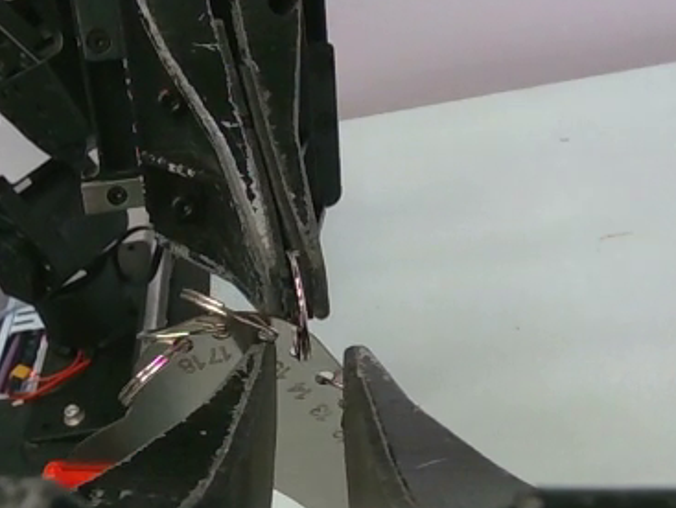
**Question:** What's the camera depth reading for point (275, 24)? Roughly is fine.
**Answer:** The depth of point (275, 24) is 19 cm.

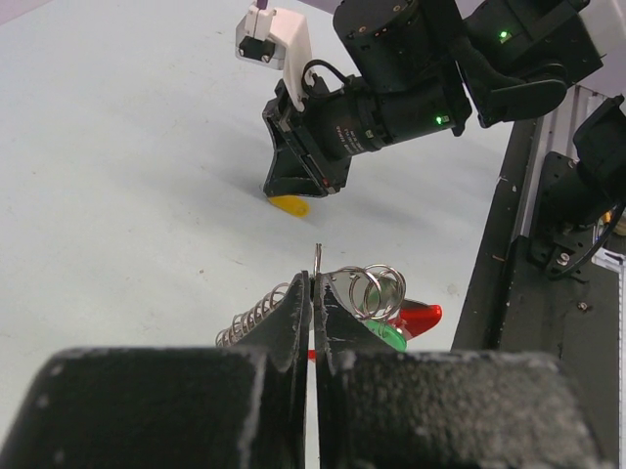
**Question:** What's the camera depth reading for point (276, 345)? Roughly is fine.
**Answer:** The depth of point (276, 345) is 8 cm.

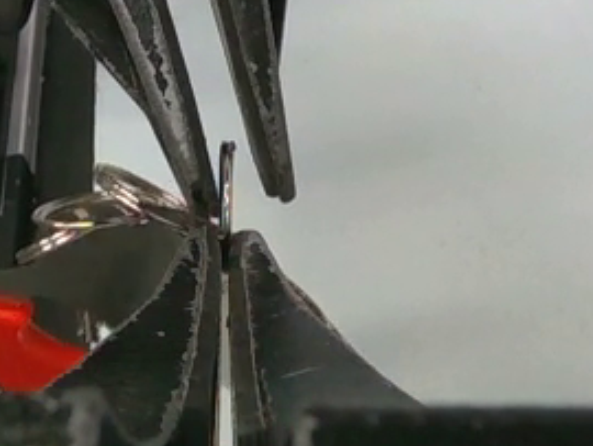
**Question:** What's the camera depth reading for point (165, 418)? Roughly is fine.
**Answer:** The depth of point (165, 418) is 7 cm.

